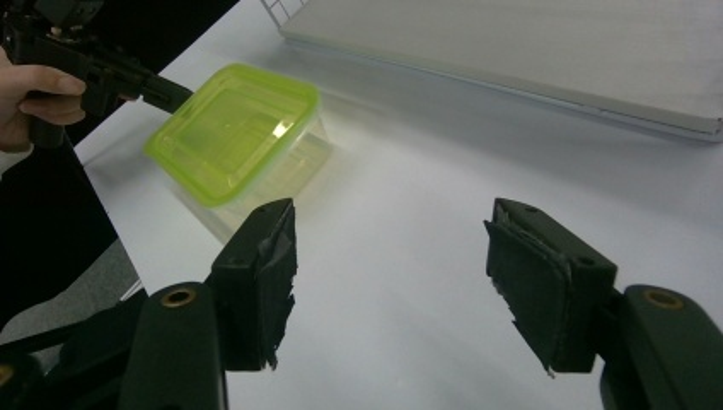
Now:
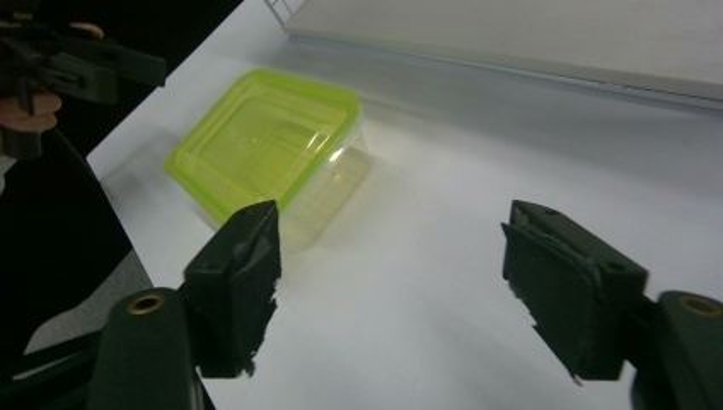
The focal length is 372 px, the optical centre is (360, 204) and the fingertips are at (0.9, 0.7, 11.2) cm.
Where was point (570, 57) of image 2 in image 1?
[549, 78]
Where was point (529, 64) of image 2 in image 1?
[509, 80]
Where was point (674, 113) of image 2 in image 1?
[642, 137]
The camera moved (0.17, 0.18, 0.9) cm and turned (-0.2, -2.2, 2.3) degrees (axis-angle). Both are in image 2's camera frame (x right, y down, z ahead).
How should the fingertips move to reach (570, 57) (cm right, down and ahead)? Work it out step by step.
In image 1: (549, 78)
Lens distortion: small
Corrected for the turn = (549, 78) rotated by (0.2, 2.2, -2.3) degrees = (562, 66)
Disparity in y = 66 - 57 = 9 px, too small to triangulate
Depth by eye: about 20.9 cm
Right of the camera: about 11.9 cm
Down from the camera: about -8.4 cm
From the fingertips = (right, down, depth) - fingertips = (11.9, -8.4, 20.9) - (0.9, 0.7, 11.2) = (11.0, -9.1, 9.7) cm
Would closing now pinch that exact spot? no
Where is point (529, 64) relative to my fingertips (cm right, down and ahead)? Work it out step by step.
In image 1: (509, 80)
Lens distortion: small
Corrected for the turn = (509, 80) rotated by (0.2, 2.2, -2.3) degrees = (521, 70)
Disparity in x = 521 - 529 = -8 px, too small to triangulate
Depth by eye: about 22.6 cm
Right of the camera = (x - centre x) * depth / focal length = (529 - 360) * 22.6 / 372 = 10.3 cm
Down from the camera = (y - centre y) * depth / focal length = (64 - 204) * 22.6 / 372 = -8.5 cm
From the fingertips = (right, down, depth) - fingertips = (10.3, -8.5, 22.6) - (0.9, 0.7, 11.2) = (9.4, -9.2, 11.4) cm
Would closing now pinch that exact spot? no
